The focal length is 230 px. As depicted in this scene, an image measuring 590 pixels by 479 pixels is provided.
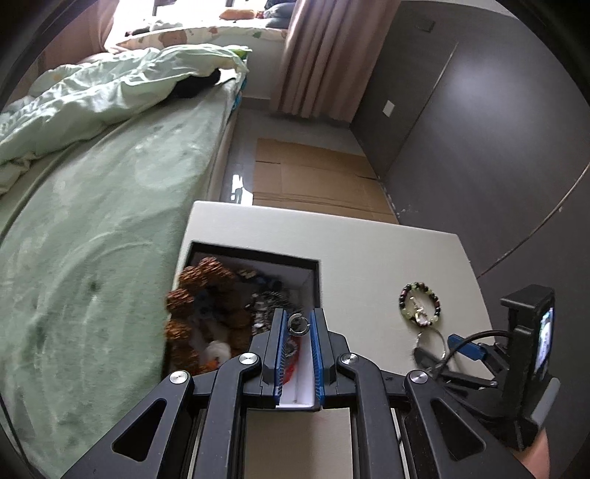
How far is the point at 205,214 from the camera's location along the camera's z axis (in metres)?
0.246

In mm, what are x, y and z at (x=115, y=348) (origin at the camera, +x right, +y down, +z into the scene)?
(-165, 84, 146)

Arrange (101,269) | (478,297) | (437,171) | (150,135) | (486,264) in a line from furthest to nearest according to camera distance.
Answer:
(437,171), (486,264), (150,135), (478,297), (101,269)

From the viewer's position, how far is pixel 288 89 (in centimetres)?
113.8

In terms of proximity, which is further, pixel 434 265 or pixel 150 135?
pixel 150 135

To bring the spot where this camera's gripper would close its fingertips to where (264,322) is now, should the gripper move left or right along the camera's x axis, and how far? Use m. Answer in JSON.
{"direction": "left", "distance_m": 0.026}

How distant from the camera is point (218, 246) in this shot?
164 mm

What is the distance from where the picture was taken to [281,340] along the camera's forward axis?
0.093m

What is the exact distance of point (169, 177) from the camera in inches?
10.82

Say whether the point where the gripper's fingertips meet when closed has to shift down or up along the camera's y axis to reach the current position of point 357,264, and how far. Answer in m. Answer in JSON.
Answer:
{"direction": "up", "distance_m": 0.025}

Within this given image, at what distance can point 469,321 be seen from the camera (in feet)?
0.823

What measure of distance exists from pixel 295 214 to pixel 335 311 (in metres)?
0.127

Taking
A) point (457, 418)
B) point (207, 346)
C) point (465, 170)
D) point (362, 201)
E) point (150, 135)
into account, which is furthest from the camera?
point (362, 201)

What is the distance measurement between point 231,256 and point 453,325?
0.286 meters

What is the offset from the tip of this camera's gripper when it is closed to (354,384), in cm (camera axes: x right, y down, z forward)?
(2.0, 0.9, -6.3)

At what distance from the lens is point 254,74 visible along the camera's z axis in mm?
1112

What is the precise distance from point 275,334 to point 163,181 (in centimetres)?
28.3

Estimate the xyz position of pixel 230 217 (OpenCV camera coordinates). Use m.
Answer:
(-0.077, -0.045, 0.253)

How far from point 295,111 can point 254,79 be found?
0.370 m

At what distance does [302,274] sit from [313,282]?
0.053ft

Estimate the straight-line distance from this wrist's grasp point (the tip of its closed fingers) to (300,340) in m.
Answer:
0.066

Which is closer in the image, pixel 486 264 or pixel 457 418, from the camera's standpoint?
pixel 457 418

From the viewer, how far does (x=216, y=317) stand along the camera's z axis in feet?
0.578

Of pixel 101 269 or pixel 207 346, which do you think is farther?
pixel 101 269

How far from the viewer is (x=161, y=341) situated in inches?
6.74

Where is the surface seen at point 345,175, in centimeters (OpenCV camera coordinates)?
(25.4, -42.4, 111.7)

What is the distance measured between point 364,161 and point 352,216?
0.529 m
